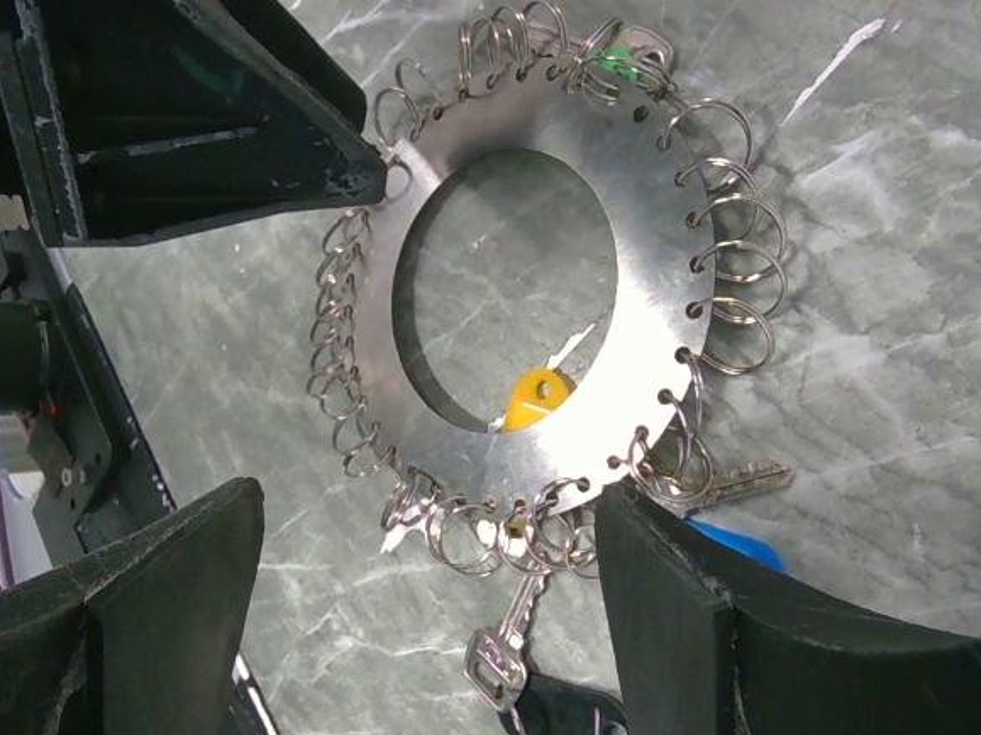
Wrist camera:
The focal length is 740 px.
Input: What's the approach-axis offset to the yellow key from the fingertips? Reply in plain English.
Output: Looks like 2.6 inches.
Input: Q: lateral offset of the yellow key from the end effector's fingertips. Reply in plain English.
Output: About 1.2 inches to the right.
